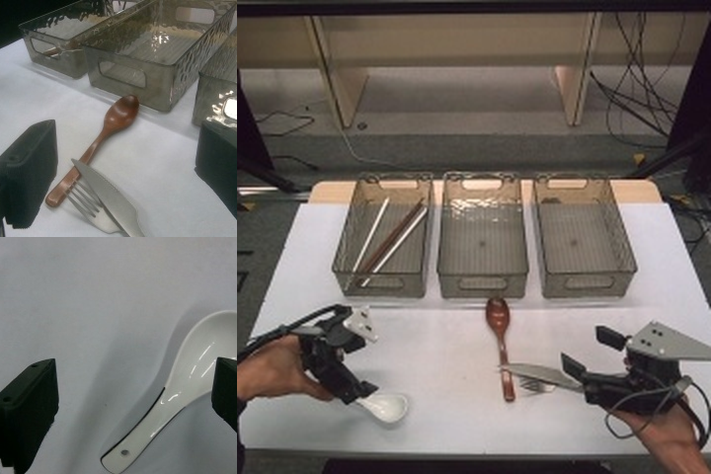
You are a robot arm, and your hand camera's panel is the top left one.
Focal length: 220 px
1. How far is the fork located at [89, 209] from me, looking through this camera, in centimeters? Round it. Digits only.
21
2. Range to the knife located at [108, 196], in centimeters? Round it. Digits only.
21
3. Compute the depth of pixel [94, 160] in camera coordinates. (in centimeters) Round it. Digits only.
26
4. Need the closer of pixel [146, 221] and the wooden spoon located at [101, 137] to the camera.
pixel [146, 221]
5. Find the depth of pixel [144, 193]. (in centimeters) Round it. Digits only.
22
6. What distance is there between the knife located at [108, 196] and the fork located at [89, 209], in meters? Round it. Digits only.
0.02
